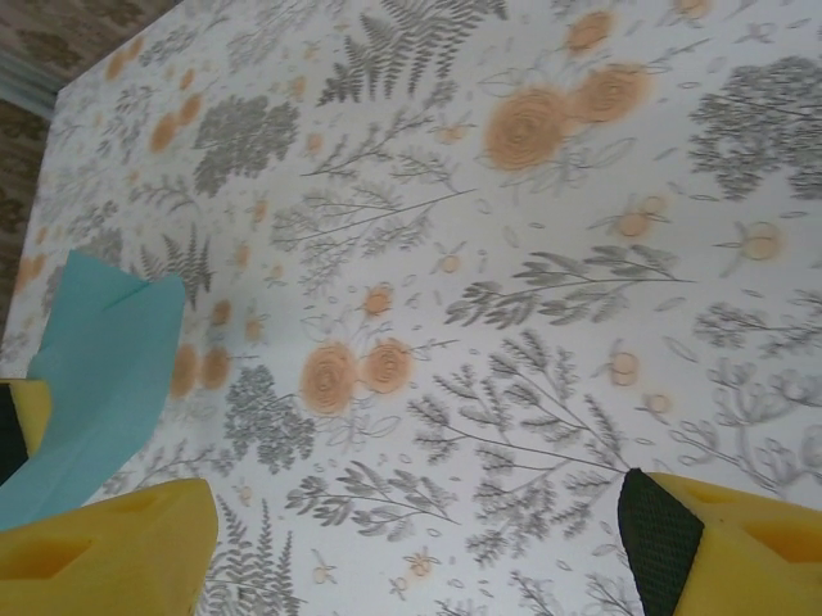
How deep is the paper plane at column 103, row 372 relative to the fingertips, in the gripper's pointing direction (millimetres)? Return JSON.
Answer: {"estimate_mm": 149}
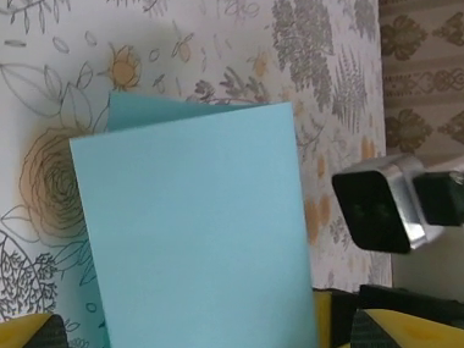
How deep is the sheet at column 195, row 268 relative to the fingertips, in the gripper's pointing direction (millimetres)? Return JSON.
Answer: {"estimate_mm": 56}
